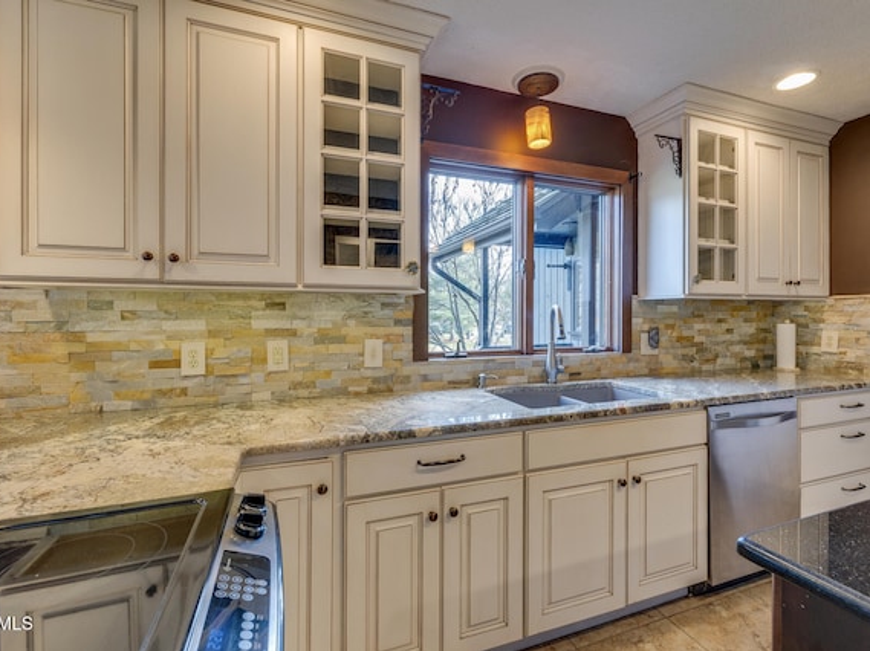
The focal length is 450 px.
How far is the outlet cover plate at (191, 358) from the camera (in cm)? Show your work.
Endpoints: (192, 341), (192, 376)
True size ≈ 13.0 cm
Size in the image = 376 - 341 = 35 px
Depth = focal length * true size / size in the image = 450 * 13.0 / 35 = 167.1 cm
